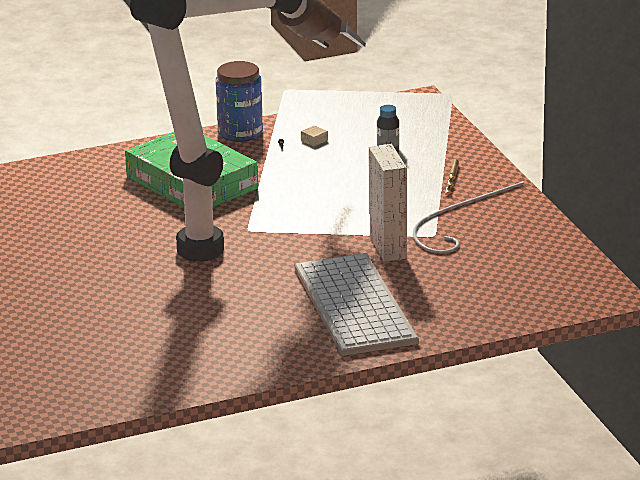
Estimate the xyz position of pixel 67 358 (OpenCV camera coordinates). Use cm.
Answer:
(-40.9, 19.2, 405.9)

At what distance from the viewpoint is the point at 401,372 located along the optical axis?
158.99 inches

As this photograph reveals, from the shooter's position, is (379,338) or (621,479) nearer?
(379,338)

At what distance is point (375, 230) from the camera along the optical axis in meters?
4.351

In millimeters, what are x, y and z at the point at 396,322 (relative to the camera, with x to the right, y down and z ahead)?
(125, 135, 4107)

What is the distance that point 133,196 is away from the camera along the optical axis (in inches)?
179.32

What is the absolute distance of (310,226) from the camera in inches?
174.78

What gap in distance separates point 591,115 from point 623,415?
610 millimetres

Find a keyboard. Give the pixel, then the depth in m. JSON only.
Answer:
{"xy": [355, 304], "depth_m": 4.162}

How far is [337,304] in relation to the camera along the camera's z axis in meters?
4.163

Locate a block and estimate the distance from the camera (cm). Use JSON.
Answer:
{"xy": [314, 135], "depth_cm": 471.3}

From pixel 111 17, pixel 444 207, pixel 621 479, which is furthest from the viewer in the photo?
pixel 111 17

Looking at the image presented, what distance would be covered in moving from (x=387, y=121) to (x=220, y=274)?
0.542 m

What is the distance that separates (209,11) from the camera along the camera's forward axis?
415.0 centimetres

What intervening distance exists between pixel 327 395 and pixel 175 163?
3.543ft

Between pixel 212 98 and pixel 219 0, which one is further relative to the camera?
pixel 212 98

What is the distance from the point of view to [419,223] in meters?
4.430

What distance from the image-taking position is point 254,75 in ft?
15.392

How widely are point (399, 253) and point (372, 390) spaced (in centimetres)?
95.7
